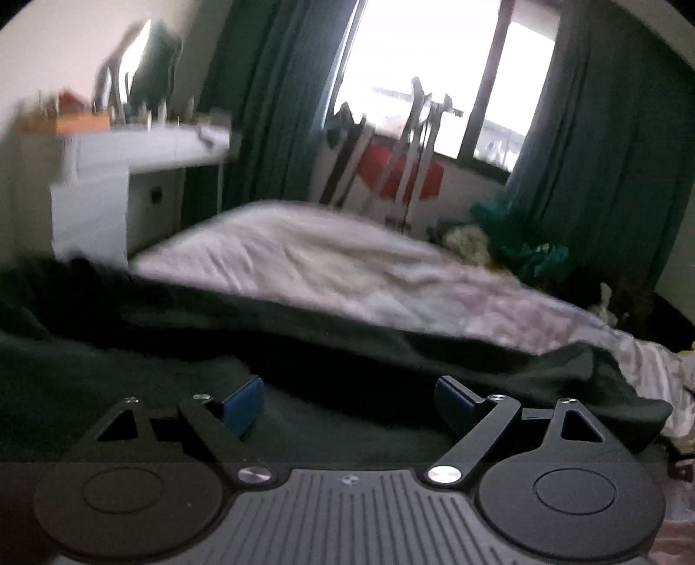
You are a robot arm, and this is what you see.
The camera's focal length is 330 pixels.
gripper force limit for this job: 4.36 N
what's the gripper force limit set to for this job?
The gripper force limit is 4.36 N.
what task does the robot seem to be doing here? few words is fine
handling dark cloth on a bed, maybe folding it
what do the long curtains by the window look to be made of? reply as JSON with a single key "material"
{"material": "fabric"}
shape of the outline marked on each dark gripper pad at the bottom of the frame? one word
oval
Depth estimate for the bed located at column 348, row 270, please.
roughly 0.52 metres
